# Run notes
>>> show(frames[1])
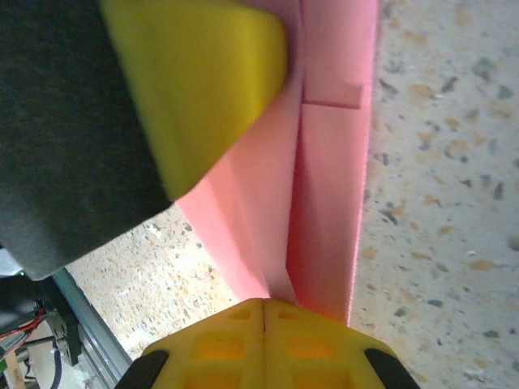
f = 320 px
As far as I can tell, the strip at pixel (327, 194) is 7.4 centimeters from the camera.
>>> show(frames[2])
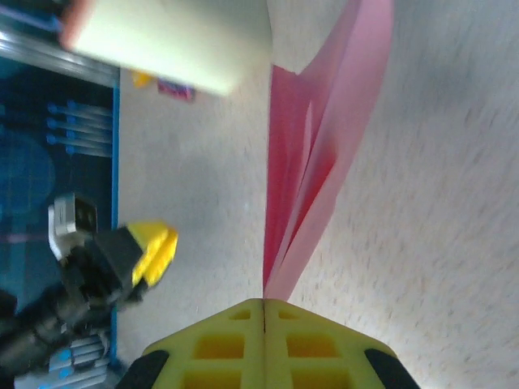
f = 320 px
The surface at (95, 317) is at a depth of 30.8 centimeters.
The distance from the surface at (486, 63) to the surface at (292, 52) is 19.6 centimeters.
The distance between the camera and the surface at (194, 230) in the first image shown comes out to 11.9 centimeters.
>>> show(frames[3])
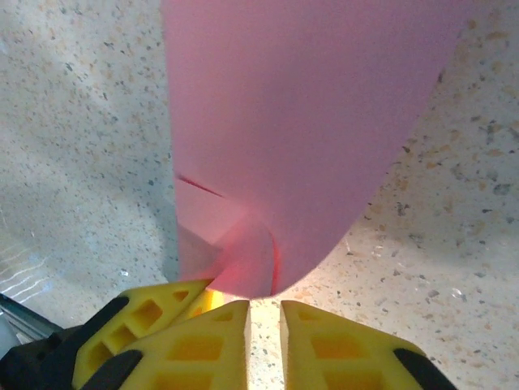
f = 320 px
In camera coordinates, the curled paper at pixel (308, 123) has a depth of 10.2 centimeters.
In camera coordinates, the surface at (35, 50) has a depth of 17.7 centimeters.
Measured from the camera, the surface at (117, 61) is 14.3 centimeters away.
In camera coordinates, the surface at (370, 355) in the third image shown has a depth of 6.2 centimeters.
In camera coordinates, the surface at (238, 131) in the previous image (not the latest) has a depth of 42.4 centimeters.
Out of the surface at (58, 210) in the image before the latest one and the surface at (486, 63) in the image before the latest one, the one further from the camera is the surface at (58, 210) in the image before the latest one.
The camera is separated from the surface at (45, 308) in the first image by 34.2 centimeters.
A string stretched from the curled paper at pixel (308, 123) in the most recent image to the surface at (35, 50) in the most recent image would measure 17.1 centimeters.
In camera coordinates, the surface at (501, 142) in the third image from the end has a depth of 5.0 centimeters.
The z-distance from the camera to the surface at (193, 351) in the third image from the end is 6.5 centimeters.
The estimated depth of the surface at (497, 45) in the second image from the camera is 21.9 centimeters.
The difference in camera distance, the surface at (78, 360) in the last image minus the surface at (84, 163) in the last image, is -7.8 centimeters.
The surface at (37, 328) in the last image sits 49.7 centimeters from the camera.
